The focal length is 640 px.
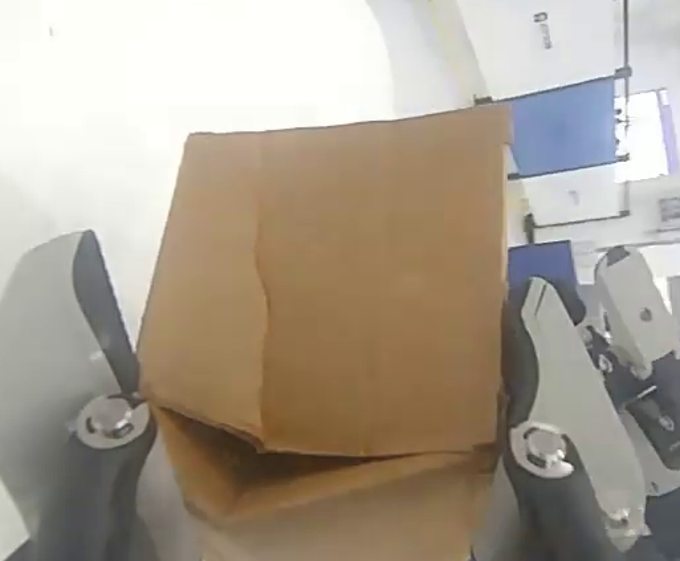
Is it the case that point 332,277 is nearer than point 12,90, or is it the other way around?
point 332,277

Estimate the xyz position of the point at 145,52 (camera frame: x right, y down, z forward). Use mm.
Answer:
(-87, -102, 282)

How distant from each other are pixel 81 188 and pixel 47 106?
31mm

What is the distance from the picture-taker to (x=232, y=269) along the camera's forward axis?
0.124 m

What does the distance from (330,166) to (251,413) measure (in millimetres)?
55

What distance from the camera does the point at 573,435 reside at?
3.72 inches

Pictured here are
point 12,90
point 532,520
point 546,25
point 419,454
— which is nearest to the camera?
point 532,520

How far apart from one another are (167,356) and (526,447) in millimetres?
64

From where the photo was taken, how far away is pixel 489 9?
4.196m

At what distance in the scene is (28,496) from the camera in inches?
3.33

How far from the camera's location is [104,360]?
0.326 feet

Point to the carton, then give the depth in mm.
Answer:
(334, 341), 115 mm

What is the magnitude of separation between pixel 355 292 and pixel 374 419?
0.024m

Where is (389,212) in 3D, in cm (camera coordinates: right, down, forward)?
(1.0, -1.3, 12.7)

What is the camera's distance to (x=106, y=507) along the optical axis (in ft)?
0.257

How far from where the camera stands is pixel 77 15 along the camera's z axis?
0.245 m

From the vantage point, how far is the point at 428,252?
12.2 centimetres

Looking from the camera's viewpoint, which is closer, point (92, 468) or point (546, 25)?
point (92, 468)
